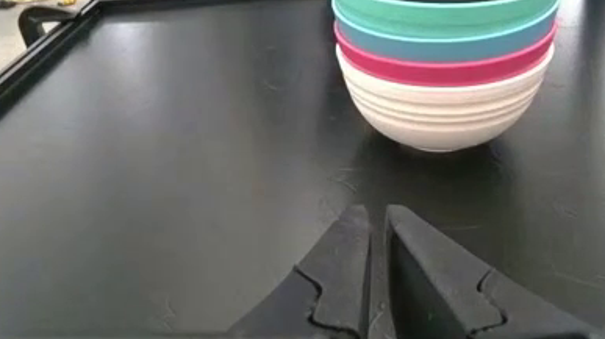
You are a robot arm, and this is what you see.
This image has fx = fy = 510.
**Which is closest to the camera between point (38, 186) and point (396, 39)?
A: point (38, 186)
B: point (396, 39)**
B: point (396, 39)

**Q: distance between point (38, 186) and point (541, 67)?
A: 554 millimeters
B: 375 millimeters**
B: 375 millimeters

**depth check: point (541, 67) vs point (330, 122), which is farther
A: point (330, 122)
B: point (541, 67)**
A: point (330, 122)

**At what distance from the camera does point (563, 71) appear?
A: 278 millimeters
B: 447 millimeters
C: 173 millimeters
D: 108 millimeters**
B: 447 millimeters

**Which one is less deep in the scene, point (397, 113) or point (66, 38)?
A: point (397, 113)
B: point (66, 38)**
A: point (397, 113)

